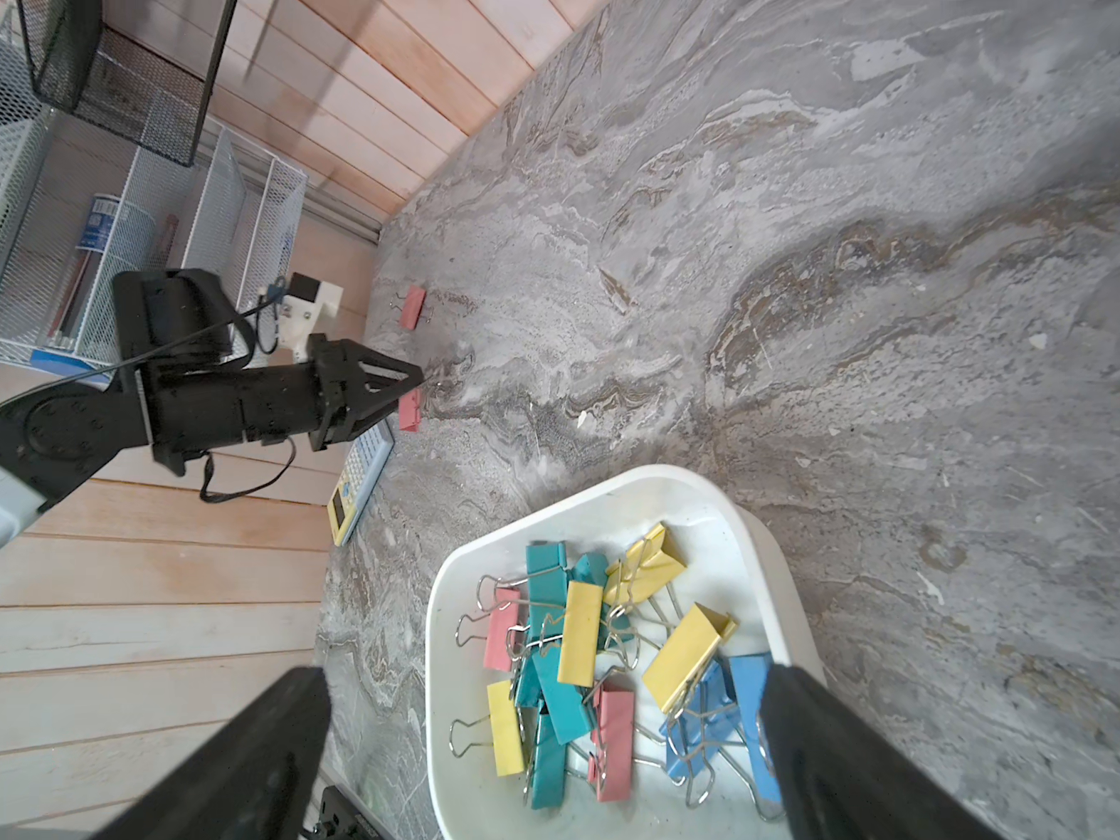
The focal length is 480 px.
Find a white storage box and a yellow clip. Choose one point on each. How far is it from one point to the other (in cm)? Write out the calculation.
White storage box: at (635, 500), depth ≈ 25.6 cm
Yellow clip: at (706, 628), depth ≈ 23.4 cm
Offset in the image plane ≈ 6.3 cm
Depth offset = 25.6 - 23.4 = 2.2 cm
Distance = √(offset in the image plane² + depth offset²) = √(6.3² + 2.2²) = 6.7 cm
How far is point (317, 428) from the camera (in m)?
0.39
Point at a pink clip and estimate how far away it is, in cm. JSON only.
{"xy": [506, 595], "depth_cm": 34.6}
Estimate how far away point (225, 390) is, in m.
0.35
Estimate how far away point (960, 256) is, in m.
0.21
